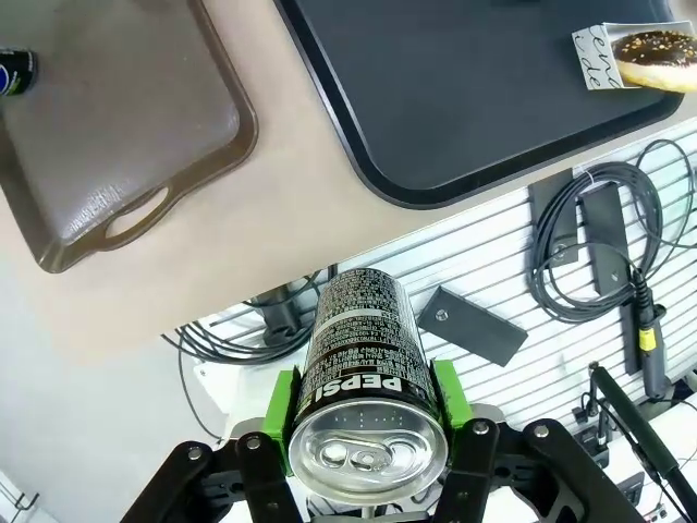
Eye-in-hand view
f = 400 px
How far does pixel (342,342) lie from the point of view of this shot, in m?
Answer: 0.133m
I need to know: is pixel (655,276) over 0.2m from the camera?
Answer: yes
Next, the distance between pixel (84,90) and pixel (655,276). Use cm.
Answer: 76.7cm
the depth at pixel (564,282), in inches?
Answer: 19.1in
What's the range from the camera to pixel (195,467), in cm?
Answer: 9.0cm
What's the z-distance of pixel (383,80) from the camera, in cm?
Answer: 27.8cm
